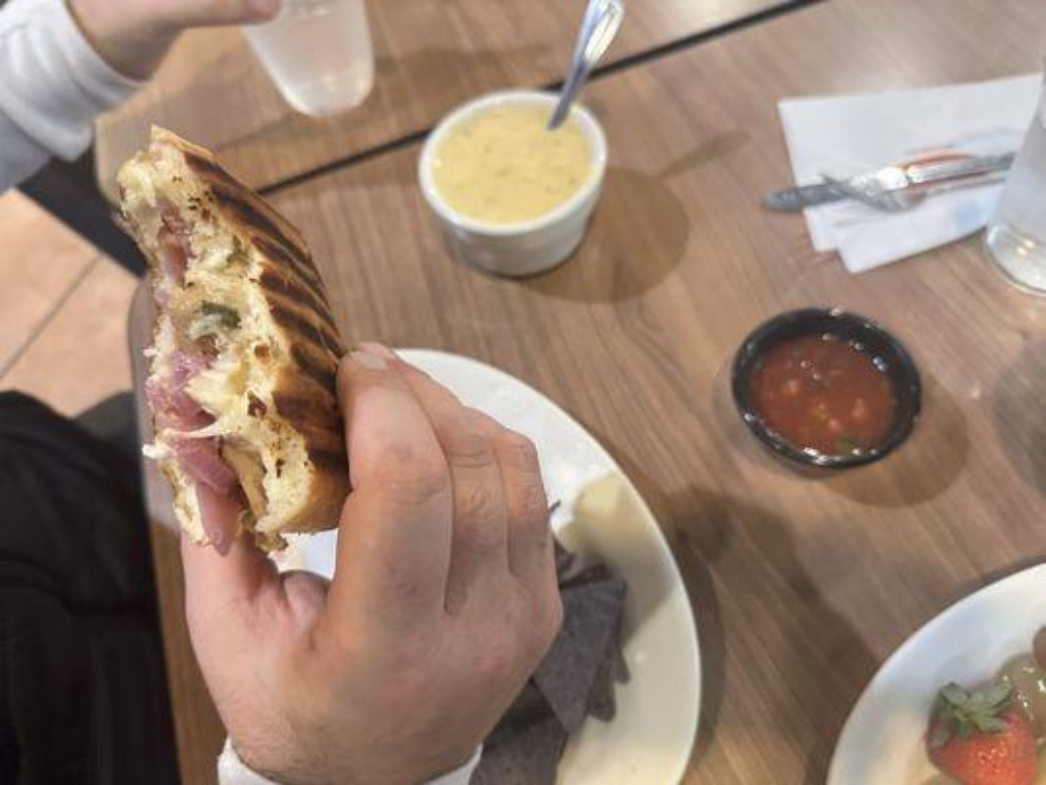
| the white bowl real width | 102mm |
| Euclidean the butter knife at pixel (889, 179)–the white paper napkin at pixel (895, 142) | 40mm |
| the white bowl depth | 719mm |
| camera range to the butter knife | 751mm |
